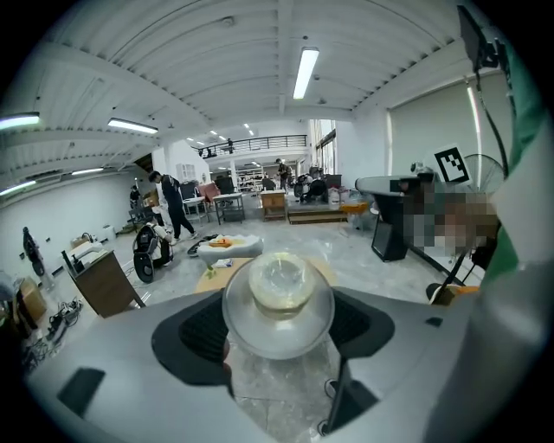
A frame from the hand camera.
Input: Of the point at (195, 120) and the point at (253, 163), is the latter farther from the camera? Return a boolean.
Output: true
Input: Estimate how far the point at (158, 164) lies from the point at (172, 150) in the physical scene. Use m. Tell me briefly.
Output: The 3D distance between the point at (172, 150) and the point at (158, 164) comes to 0.85 m.
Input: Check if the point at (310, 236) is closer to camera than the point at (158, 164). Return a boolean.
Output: true
